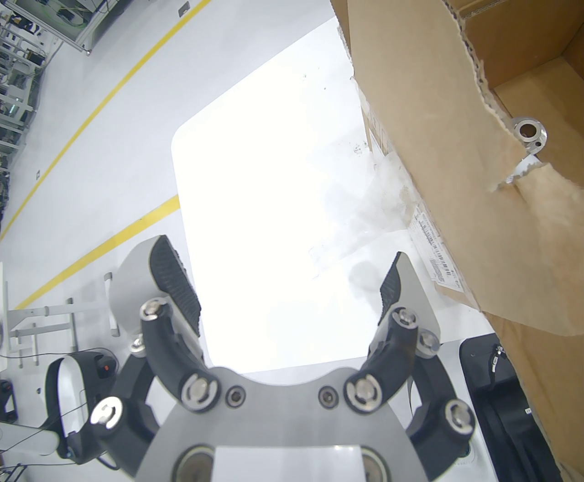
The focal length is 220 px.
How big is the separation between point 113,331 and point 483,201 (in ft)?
6.62

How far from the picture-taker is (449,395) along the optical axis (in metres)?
0.07

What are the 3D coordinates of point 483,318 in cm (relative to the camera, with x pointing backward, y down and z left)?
(-26.9, 10.0, -26.3)

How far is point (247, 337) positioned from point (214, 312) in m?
0.09

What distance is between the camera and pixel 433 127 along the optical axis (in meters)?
0.10

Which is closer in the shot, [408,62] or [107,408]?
[107,408]

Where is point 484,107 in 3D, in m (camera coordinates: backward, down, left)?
(-0.071, -0.048, -0.071)

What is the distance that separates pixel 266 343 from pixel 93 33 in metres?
3.78

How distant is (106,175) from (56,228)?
3.190 feet

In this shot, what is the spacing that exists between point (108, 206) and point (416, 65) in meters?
2.16

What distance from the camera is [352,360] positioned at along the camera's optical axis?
34.2 centimetres

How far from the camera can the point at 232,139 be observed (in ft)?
1.52

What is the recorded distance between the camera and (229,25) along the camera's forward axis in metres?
1.31

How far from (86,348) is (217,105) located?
223.1 centimetres

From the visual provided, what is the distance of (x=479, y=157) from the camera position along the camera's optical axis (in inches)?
3.24

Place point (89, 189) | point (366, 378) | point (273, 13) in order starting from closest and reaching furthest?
1. point (366, 378)
2. point (273, 13)
3. point (89, 189)

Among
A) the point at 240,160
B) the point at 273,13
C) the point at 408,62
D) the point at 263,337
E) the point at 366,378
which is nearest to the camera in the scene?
the point at 366,378

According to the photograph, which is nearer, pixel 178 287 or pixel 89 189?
pixel 178 287

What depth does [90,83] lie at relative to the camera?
2029 mm

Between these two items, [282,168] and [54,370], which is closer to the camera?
[282,168]

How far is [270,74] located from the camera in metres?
0.43

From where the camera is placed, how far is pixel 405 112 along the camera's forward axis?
0.13m

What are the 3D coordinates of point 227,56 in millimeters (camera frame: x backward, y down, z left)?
(-1294, -1154, 349)
